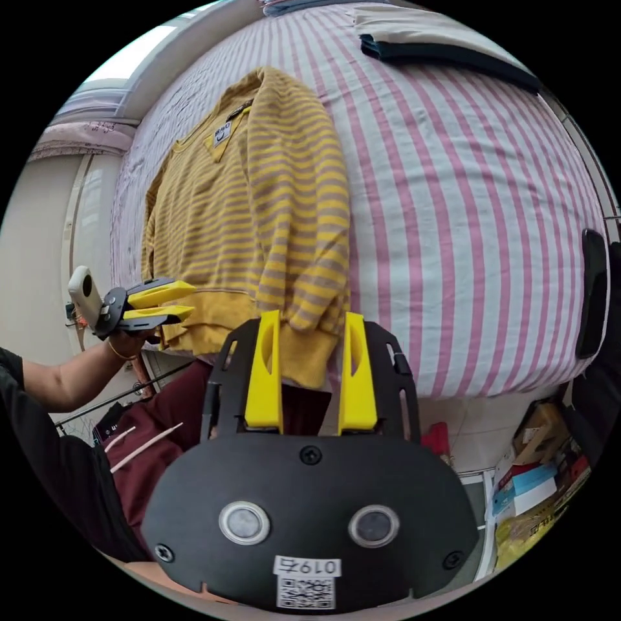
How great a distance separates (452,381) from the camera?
165mm

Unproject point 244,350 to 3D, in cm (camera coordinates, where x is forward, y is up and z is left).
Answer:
(8.6, -1.8, 3.3)

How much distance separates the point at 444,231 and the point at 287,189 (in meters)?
0.175

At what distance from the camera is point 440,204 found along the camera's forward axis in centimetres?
13.6

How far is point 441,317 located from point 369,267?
9.4 cm

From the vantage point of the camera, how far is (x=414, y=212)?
0.152 meters

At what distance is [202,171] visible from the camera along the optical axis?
0.268 metres

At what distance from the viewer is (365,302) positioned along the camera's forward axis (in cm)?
19.8

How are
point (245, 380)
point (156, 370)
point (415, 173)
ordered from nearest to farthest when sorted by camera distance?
point (245, 380) → point (415, 173) → point (156, 370)

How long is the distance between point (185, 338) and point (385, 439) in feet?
1.577

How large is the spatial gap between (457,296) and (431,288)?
2.9cm

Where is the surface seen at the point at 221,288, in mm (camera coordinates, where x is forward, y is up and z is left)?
(292, 45, 157)

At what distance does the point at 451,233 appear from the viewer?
0.139 m

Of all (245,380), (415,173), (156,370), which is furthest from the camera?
(156,370)

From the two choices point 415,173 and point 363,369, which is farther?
point 415,173

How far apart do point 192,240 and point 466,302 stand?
1.468 feet

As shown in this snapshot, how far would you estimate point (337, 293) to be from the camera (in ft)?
0.590

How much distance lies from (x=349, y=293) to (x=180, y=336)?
0.448 metres

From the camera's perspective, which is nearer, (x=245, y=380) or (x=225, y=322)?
(x=245, y=380)

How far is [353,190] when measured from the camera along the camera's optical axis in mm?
176

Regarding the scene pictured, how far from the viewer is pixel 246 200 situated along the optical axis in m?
0.238

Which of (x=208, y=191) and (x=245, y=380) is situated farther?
(x=208, y=191)

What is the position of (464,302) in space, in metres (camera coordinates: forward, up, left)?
(0.146, 0.012, -0.155)
